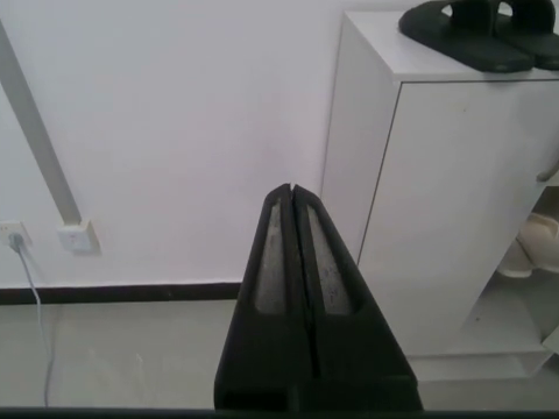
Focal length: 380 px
Measured from the camera, the surface at (340,51) sits behind the surface at (556,83) by 17 centimeters.
The range from the camera to the surface at (98,272) is 80 centimeters.
Measured from the camera, the closer of the surface at (150,47) and the surface at (458,180) is the surface at (458,180).
Measured from the camera, the surface at (228,167) is 67 centimeters away.
The surface at (410,213) has a depth from the camera of 46 centimeters.
